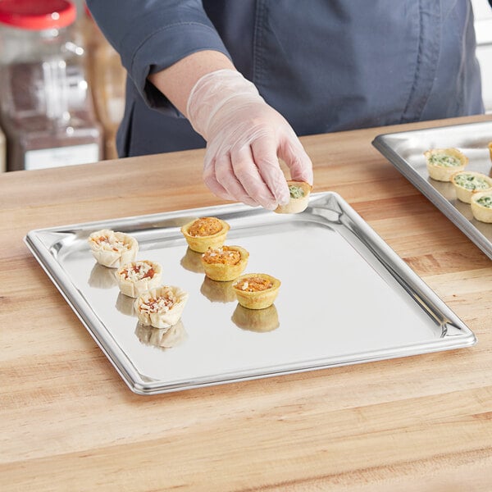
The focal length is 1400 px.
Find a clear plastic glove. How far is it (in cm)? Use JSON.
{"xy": [244, 142], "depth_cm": 132.5}
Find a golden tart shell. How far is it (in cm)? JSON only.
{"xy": [164, 312], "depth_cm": 120.8}
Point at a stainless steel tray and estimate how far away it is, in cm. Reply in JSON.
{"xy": [248, 343], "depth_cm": 121.0}
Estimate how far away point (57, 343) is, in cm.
120.5
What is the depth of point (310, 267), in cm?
133.0
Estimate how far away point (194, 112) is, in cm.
142.0
